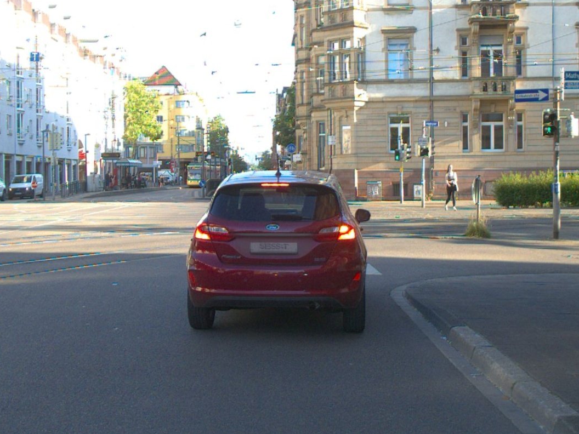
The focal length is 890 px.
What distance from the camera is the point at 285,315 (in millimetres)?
9254

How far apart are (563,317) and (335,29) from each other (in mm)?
42315

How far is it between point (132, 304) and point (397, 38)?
41162 mm

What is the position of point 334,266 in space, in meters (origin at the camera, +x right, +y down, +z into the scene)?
(0.39, 0.40, 7.69)

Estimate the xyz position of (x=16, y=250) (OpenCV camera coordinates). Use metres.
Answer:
(-5.48, 0.63, 17.76)

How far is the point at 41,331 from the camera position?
335 inches

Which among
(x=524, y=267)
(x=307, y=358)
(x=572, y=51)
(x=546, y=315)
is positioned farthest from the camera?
(x=572, y=51)

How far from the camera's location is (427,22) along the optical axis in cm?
4875

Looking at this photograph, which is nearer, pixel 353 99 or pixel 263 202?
pixel 263 202

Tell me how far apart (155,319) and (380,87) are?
136ft

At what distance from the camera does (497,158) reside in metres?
48.7

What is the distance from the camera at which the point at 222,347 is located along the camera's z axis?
765 cm

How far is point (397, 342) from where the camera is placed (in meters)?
7.93

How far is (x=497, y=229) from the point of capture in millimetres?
22108

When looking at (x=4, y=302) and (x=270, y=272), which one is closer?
(x=270, y=272)

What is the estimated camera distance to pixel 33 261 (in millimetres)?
15355

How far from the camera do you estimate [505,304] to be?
9.36m

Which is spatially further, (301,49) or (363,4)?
(301,49)

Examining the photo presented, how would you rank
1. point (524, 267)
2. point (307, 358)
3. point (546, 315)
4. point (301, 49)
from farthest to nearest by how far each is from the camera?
1. point (301, 49)
2. point (524, 267)
3. point (546, 315)
4. point (307, 358)

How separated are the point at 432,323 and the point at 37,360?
388cm

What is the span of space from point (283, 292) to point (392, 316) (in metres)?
2.03

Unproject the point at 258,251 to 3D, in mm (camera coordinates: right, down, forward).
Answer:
(-272, 290, 7756)

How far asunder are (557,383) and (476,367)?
3.19 feet
